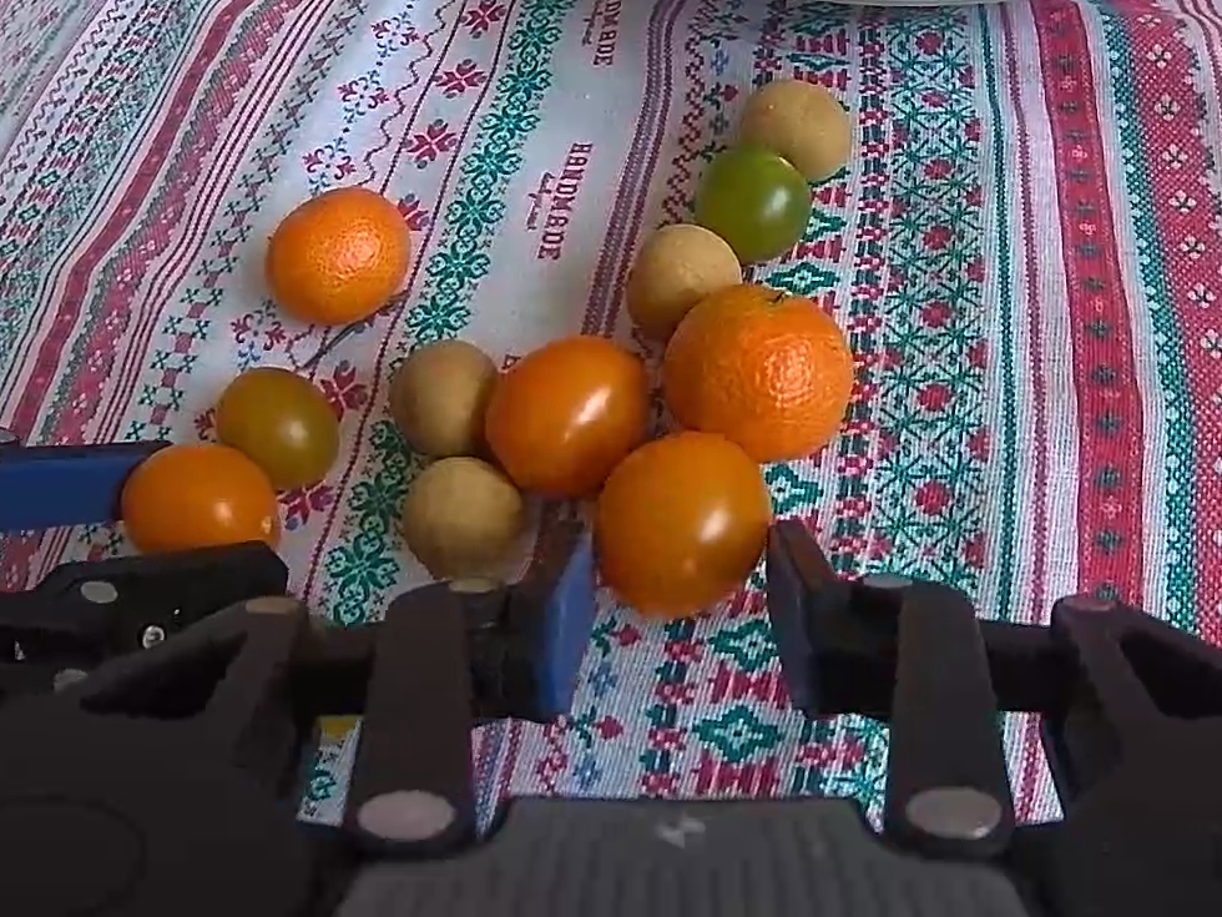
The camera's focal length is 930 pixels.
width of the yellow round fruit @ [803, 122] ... 0.028 metres
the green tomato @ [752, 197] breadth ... 0.028 metres
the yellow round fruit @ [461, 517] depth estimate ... 0.183 metres
